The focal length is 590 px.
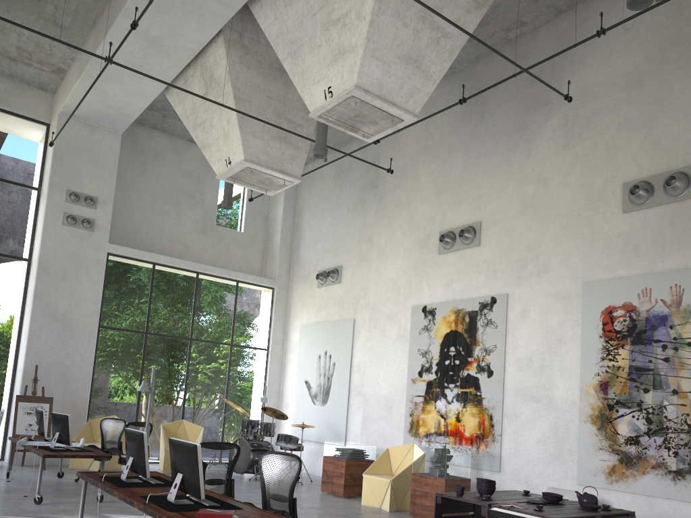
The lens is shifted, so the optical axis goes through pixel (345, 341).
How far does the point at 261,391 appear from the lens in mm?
36043

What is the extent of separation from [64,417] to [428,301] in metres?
6.77

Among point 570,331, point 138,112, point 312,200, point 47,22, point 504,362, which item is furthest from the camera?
point 312,200

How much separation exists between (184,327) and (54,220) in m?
19.6

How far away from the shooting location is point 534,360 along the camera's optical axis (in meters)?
9.57

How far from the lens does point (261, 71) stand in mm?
10544

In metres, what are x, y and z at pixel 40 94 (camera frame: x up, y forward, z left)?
(5.76, 13.85, 7.13)

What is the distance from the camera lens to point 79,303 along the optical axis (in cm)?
1341

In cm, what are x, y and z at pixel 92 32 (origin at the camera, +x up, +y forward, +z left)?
(593, 1139, 487)

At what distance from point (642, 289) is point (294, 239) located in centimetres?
1058

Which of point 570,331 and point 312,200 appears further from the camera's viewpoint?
point 312,200

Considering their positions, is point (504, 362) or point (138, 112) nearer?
point (504, 362)

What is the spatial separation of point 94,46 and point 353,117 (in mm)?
5751

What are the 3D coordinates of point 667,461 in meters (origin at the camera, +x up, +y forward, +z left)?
(-1.57, 7.74, -4.20)

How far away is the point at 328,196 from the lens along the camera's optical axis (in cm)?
1584

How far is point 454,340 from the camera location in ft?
36.0

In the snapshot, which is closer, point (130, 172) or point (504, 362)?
point (504, 362)

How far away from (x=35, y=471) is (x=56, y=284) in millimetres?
4094

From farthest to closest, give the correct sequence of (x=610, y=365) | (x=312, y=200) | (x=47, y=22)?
1. (x=312, y=200)
2. (x=47, y=22)
3. (x=610, y=365)

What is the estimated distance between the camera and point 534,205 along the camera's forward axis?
9.95 meters

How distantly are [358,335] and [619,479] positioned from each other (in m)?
7.09

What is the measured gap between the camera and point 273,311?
16499mm

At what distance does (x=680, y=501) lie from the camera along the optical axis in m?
7.57
